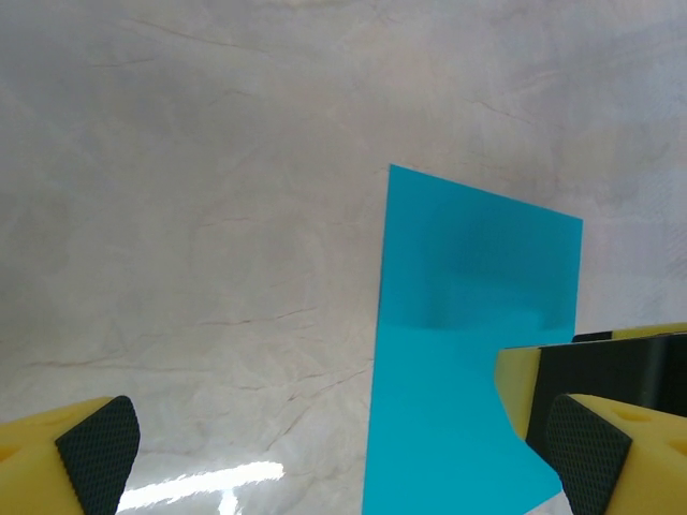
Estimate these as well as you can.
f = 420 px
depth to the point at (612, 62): 13 in
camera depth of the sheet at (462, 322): 9 in
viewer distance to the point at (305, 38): 6 in
